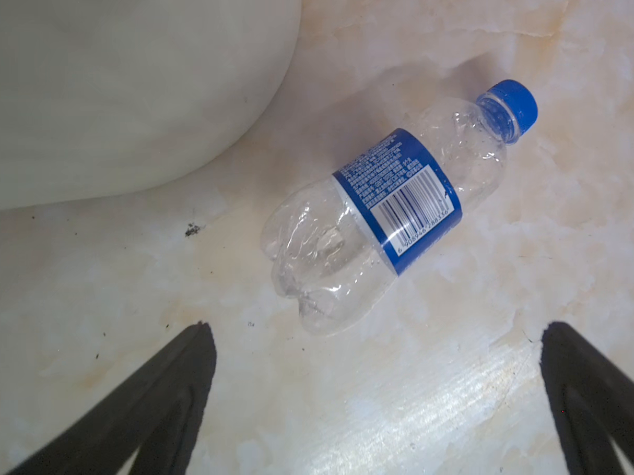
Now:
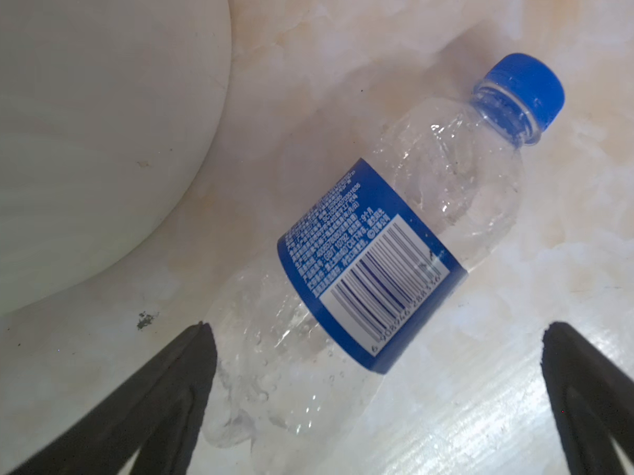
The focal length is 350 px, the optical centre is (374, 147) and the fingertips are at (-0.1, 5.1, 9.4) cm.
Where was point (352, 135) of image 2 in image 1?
[381, 116]
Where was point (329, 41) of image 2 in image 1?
[373, 42]
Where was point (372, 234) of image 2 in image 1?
[409, 174]
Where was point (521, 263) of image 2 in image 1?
[488, 231]
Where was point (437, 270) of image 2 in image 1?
[447, 206]
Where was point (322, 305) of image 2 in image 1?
[371, 214]
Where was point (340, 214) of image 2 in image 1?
[387, 160]
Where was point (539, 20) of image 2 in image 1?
[525, 61]
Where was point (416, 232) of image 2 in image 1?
[438, 178]
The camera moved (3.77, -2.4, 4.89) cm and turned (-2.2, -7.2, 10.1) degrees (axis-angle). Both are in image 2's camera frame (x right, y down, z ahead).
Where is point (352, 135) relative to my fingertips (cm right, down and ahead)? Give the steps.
Same point in image 1: (381, 116)
Lens distortion: small
With the camera's turn undone = (381, 116) rotated by (2.2, 7.2, -10.1) degrees = (418, 97)
Parallax in x = 418 - 352 = 66 px
Pixels from centre = 418 - 374 = 44 px
Depth = (focal length * move right - pixels from centre * move ahead) / parallax = (350 * 3.77 - 44 * 4.89) / 66 = (1319.5 - 215.16) / 66 = 1104.34 / 66 = 16.7 cm
Right of the camera = (x - centre x) * depth / focal length = (352 - 374) * 16.7 / 350 = -1.0 cm
Down from the camera = (y - centre y) * depth / focal length = (135 - 147) * 16.7 / 350 = -0.6 cm
Offset = (right, down, depth) - fingertips = (-1.0, -0.6, 16.7) - (-0.1, 5.1, 9.4) = (-0.9, -5.7, 7.3) cm
Between the fingers? no
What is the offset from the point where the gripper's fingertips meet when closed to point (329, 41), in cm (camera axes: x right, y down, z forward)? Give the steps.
Same point in image 1: (373, 42)
Lens distortion: small
With the camera's turn undone = (373, 42) rotated by (2.2, 7.2, -10.1) degrees = (397, 25)
Parallax in x = 397 - 329 = 68 px
Pixels from centre = 397 - 374 = 23 px
Depth = (focal length * move right - pixels from centre * move ahead) / parallax = (350 * 3.77 - 23 * 4.89) / 68 = (1319.5 - 112.47) / 68 = 1207.03 / 68 = 17.8 cm
Right of the camera ≈ -2.3 cm
Down from the camera ≈ -5.0 cm
Offset = (right, down, depth) - fingertips = (-2.3, -5.0, 17.8) - (-0.1, 5.1, 9.4) = (-2.2, -10.1, 8.4) cm
Between the fingers? no
